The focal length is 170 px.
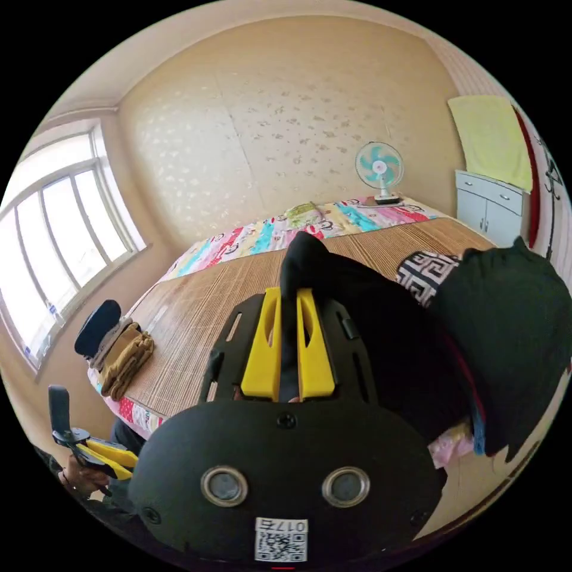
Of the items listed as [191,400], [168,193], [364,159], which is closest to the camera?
[191,400]

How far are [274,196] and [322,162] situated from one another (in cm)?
58.5

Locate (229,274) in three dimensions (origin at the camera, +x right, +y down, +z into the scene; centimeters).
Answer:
(-31.1, -9.3, 88.2)

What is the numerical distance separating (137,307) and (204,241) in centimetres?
109.8

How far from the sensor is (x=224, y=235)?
5.505 feet

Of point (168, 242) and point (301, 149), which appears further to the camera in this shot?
point (168, 242)

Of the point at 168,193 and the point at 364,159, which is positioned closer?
the point at 364,159

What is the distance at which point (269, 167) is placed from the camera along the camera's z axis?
134.0 cm

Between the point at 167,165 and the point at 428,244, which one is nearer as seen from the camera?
the point at 428,244

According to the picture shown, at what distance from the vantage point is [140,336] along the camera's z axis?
1.856 feet

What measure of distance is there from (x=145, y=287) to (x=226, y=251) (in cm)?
116.7

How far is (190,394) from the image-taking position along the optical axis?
0.366m

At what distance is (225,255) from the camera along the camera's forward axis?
3.795 feet

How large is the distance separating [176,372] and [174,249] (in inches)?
79.29

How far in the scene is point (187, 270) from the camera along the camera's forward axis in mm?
1188

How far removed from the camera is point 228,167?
52.67 inches

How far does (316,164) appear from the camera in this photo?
4.262ft

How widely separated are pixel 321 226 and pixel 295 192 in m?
0.666

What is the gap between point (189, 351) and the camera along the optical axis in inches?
19.63

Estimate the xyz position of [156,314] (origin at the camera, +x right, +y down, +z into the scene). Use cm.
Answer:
(-75.6, 13.4, 79.5)

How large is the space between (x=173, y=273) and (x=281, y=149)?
1507 mm

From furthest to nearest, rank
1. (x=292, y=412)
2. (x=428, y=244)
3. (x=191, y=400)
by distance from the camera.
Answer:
(x=428, y=244), (x=191, y=400), (x=292, y=412)

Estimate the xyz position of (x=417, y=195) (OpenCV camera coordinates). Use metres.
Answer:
(1.362, -0.989, 1.233)
